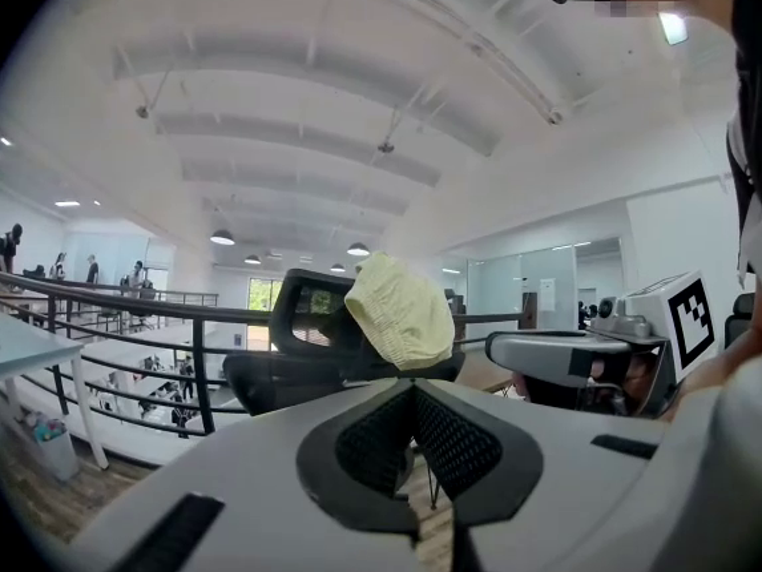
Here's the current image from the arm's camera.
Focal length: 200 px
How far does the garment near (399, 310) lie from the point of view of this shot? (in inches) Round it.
I'd say 8 in.

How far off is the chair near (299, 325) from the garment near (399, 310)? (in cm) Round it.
Straight line: 21 cm.

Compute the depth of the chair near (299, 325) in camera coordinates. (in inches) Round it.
Roughly 12 in from the viewpoint.

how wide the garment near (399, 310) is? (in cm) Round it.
It's about 15 cm across.

